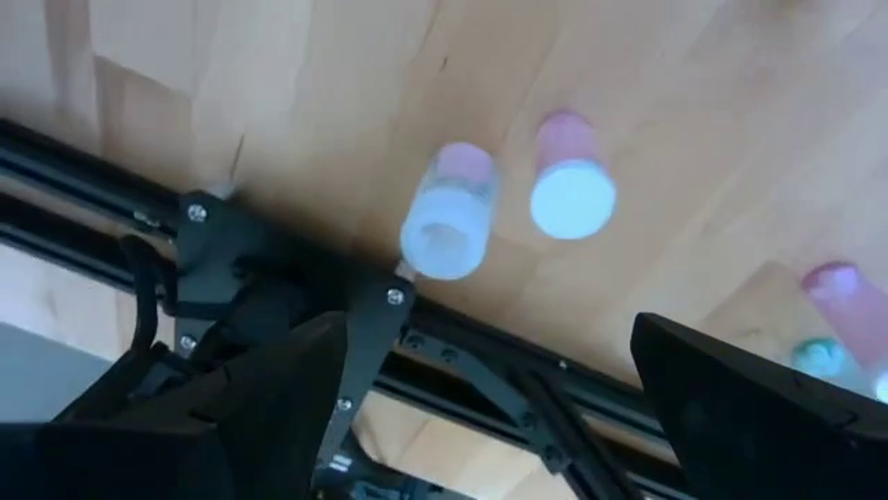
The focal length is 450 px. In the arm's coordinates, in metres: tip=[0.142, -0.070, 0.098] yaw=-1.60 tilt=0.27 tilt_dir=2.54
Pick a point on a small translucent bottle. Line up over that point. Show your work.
Small translucent bottle: at (446, 229)
Where the gripper would land: (508, 159)
Error right in the image ≈ -0.019 m
Error up in the image ≈ -0.004 m
Image right, in the arm's axes = (cos(yaw), sin(yaw)) = (cos(-1.60), sin(-1.60)) = (-0.029, -1.000)
Image up, in the arm's axes = (-sin(yaw), cos(yaw)) = (1.000, -0.029)
Move = error right × image right + error up × image up = -0.019 × (-0.029, -1.000) + (-0.004) × (1.000, -0.029) = (-0.003, 0.019) m
Target = tip + move = (0.142, -0.070) + (-0.003, 0.019) = (0.139, -0.051) m
Length of the move = √((-0.003)² + 0.019²) = 0.019 m
Already lined up (within 0.02 m)? 0.019 < 0.02, so yes
